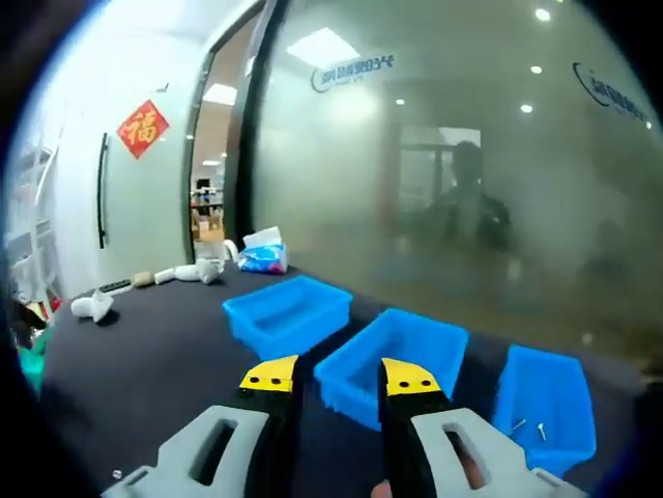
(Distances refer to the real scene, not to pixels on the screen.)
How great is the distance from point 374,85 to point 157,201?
152.9 centimetres

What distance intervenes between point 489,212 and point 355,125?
323 mm

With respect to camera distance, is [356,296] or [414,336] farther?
[356,296]

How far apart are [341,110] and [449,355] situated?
519 millimetres

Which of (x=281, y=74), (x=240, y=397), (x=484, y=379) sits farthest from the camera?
(x=281, y=74)

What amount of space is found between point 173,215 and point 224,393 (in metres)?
1.543

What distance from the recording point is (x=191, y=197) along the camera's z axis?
1.297m

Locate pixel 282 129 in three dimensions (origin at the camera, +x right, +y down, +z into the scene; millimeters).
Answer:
(-179, -378, 560)

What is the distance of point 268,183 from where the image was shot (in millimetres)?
637

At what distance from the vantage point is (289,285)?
0.365 m

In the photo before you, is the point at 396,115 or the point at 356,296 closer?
the point at 396,115

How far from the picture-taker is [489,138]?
0.877ft

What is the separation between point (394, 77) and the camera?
13.20 inches

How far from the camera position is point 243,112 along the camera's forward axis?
59.3cm

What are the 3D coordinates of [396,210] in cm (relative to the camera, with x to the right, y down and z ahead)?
(10.3, -8.7, 40.6)

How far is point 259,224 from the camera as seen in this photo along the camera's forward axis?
0.703 metres

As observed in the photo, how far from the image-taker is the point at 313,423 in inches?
6.43

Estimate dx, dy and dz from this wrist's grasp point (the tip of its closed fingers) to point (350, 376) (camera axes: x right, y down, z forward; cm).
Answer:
(-0.2, 8.3, 9.8)

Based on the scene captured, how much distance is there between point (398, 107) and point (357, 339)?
41.5 cm

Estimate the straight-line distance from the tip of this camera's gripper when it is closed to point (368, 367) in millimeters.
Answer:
147

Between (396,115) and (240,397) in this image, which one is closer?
(240,397)

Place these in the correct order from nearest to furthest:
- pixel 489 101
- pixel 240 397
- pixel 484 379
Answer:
pixel 240 397, pixel 484 379, pixel 489 101

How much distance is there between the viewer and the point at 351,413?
0.169 m

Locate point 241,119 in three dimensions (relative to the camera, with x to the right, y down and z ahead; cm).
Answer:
(-35.0, -47.4, 60.0)

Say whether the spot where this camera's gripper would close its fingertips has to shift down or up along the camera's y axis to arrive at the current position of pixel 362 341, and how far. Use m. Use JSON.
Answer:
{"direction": "down", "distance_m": 0.043}

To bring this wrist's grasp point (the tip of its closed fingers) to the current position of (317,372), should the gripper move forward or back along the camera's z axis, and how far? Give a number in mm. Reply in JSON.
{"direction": "forward", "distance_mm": 50}

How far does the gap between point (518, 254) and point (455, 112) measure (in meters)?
0.268
